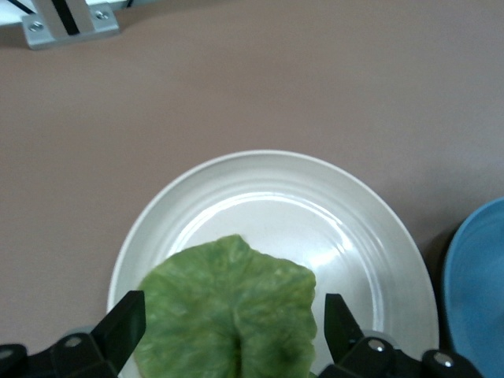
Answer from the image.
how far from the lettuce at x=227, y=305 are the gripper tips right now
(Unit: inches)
0.3 inches.
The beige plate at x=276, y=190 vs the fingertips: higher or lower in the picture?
Higher.
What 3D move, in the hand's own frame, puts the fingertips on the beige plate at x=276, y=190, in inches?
Right 1.0 inches, up 2.3 inches, forward 2.8 inches.
